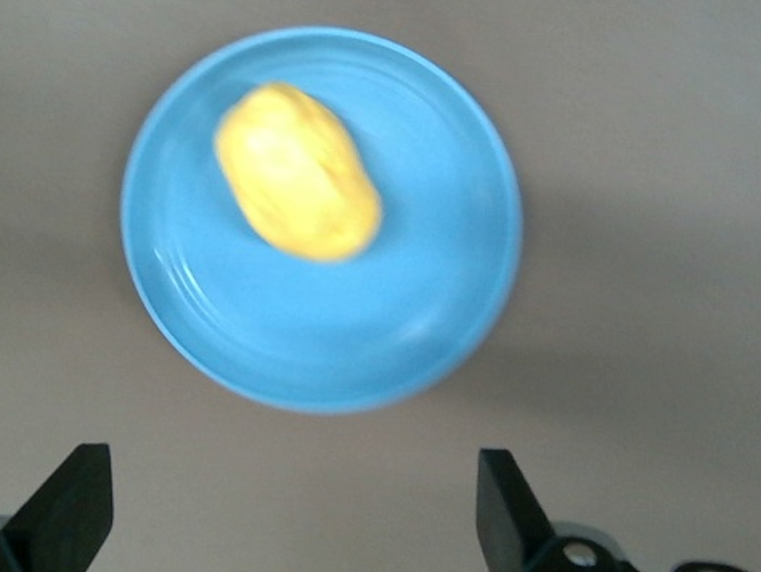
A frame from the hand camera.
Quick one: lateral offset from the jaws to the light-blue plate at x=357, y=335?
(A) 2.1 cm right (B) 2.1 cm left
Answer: (A)
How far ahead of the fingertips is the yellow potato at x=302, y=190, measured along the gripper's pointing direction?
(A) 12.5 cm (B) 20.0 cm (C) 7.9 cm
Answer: (A)
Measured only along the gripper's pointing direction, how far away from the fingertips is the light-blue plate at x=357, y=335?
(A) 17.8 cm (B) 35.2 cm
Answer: (A)
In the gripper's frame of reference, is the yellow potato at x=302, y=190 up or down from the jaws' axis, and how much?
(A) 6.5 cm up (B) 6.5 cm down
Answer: (A)
